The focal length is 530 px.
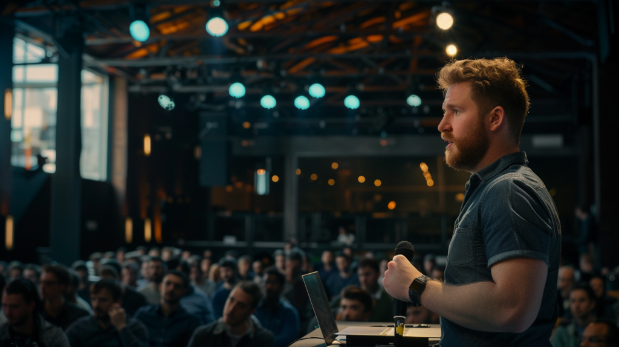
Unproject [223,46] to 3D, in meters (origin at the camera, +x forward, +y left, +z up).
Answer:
(9.35, 1.52, 2.23)

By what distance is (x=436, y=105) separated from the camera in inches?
539

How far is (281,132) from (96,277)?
28.2ft

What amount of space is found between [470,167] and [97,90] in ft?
37.0

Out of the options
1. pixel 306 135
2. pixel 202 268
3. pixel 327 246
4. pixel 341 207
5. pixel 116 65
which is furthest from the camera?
pixel 341 207

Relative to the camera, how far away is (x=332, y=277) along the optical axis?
684cm

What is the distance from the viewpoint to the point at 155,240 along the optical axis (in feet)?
40.1

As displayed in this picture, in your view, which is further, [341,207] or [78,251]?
[341,207]

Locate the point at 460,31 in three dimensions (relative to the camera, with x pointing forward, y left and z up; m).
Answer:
(11.20, -3.20, 3.01)

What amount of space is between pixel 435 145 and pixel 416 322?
1044cm

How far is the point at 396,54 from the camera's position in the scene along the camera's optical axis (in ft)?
27.2

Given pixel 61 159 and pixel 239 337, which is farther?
pixel 61 159

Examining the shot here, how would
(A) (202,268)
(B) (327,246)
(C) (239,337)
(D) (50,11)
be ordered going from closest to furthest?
(C) (239,337) < (D) (50,11) < (A) (202,268) < (B) (327,246)

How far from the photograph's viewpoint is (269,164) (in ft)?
50.0

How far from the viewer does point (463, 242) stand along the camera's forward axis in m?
1.02

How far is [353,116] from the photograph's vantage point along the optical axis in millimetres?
13422

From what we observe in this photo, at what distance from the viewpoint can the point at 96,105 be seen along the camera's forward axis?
11102mm

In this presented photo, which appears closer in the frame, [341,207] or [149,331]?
[149,331]

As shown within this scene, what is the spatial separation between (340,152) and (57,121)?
8.65 m

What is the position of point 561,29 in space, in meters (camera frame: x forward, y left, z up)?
(7.54, -3.59, 2.04)

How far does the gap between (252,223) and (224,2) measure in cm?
760

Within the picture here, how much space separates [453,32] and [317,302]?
6.18 m

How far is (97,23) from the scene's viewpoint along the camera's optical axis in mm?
6648
